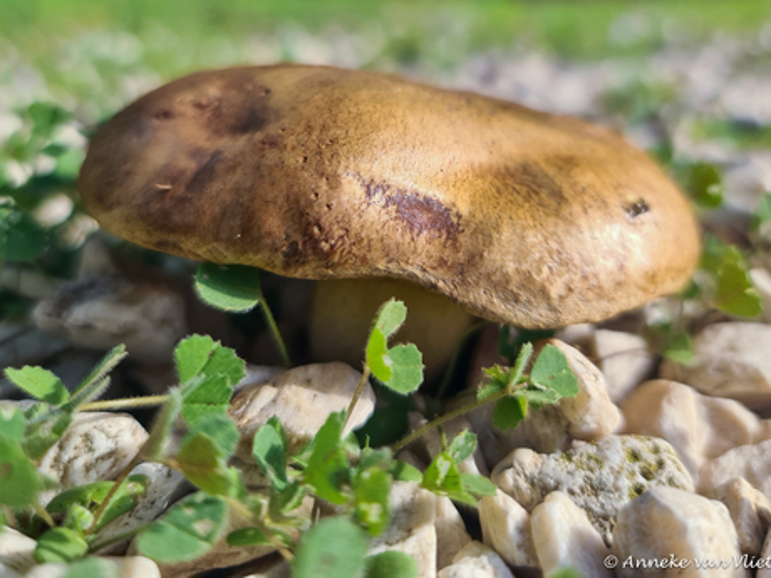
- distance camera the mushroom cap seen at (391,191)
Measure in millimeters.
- About 178 mm.
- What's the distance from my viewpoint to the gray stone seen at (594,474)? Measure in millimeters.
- Roughly 174 mm from the viewpoint.
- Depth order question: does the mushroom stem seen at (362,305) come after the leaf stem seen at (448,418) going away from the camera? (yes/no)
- yes
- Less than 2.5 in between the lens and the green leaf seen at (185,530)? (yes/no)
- no
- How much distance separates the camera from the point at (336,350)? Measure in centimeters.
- 20.0 cm.
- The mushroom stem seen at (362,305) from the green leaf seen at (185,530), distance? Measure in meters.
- approx 0.064 m
